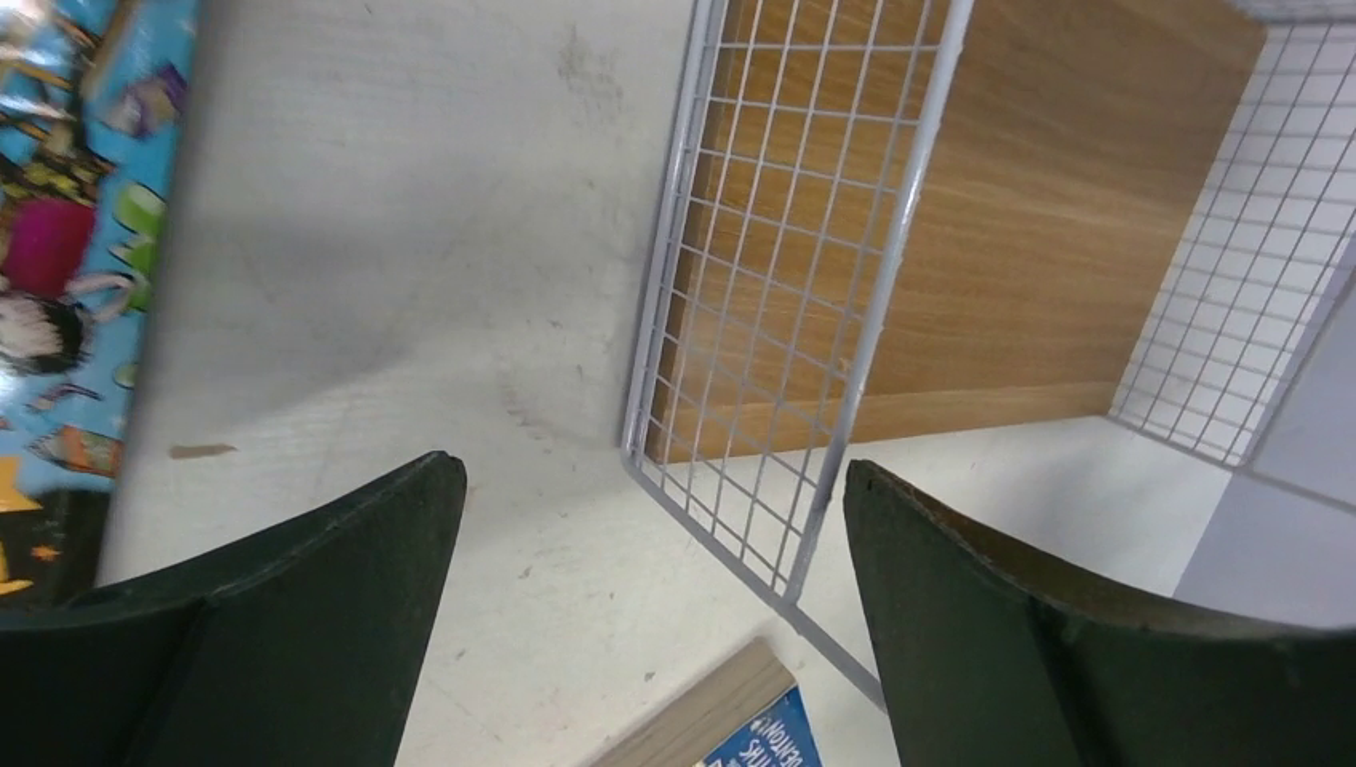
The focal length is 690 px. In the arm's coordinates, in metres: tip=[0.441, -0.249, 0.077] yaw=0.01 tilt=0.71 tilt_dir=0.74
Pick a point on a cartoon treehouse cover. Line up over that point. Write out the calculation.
Cartoon treehouse cover: pixel (96, 55)
Going straight down, the gripper lands at: (539, 372)
Offset right in the picture: about -0.078 m
Offset up in the picture: about 0.081 m
Picture right, in the arm's axes = (cos(yaw), sin(yaw)) = (cos(0.01), sin(0.01)) = (1.000, 0.010)
Picture up, in the arm's axes = (-sin(yaw), cos(yaw)) = (-0.010, 1.000)
Move = offset right * picture right + offset up * picture up = -0.078 * (1.000, 0.010) + 0.081 * (-0.010, 1.000) = (-0.079, 0.080) m
New position = tip + move = (0.441, -0.249) + (-0.079, 0.080) = (0.362, -0.169) m
Distance to move = sqrt((-0.079)^2 + 0.080^2) = 0.112 m
Lined up already (within 0.02 m)? 0.112 >= 0.02, so no
